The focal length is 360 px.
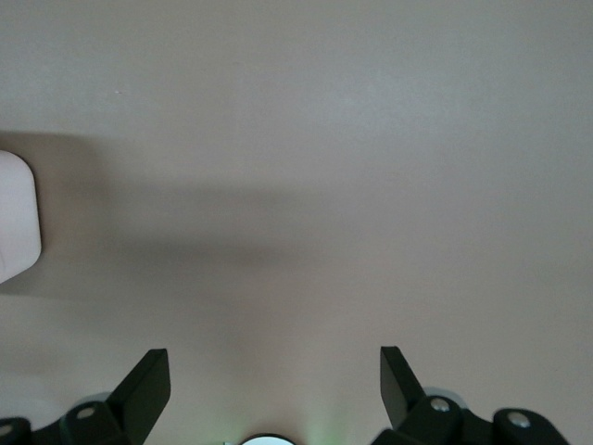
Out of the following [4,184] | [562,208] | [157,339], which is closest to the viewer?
[4,184]

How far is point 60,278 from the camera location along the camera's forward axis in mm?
613

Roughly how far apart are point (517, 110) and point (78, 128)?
0.655 meters

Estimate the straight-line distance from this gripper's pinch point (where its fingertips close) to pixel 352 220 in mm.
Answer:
413

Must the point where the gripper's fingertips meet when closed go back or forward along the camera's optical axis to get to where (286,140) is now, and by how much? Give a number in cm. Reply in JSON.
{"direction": "forward", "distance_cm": 37.3}

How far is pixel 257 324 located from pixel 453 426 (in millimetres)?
541

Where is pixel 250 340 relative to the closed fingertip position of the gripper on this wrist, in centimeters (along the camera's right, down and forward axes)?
(-7.3, 14.3, 45.8)

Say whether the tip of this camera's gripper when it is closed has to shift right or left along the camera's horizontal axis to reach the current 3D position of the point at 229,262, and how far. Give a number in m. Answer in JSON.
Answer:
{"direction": "left", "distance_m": 0.103}

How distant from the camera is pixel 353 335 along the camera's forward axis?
608 millimetres

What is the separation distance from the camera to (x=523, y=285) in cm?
56.9

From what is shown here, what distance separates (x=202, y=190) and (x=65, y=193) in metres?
0.227

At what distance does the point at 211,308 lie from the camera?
0.610 meters

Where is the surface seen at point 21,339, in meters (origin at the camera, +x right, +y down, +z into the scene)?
(-0.505, 0.211, 0.647)

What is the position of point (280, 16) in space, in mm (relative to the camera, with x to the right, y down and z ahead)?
(-26, -289, 496)

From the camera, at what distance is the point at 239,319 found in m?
0.612

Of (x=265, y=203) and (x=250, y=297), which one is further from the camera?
(x=250, y=297)

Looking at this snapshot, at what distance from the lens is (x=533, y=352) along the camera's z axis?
23.46 inches

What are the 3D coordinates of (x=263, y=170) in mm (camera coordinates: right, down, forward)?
(-54, -82, 549)

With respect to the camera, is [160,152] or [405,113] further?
[160,152]

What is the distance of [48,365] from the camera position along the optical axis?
65.8cm

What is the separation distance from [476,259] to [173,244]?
0.486 meters

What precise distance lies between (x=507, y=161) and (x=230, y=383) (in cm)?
58.7

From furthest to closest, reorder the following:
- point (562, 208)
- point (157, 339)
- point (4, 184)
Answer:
1. point (157, 339)
2. point (562, 208)
3. point (4, 184)

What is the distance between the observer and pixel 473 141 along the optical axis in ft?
1.709

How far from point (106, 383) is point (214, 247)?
0.345 m

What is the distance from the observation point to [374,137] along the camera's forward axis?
528mm
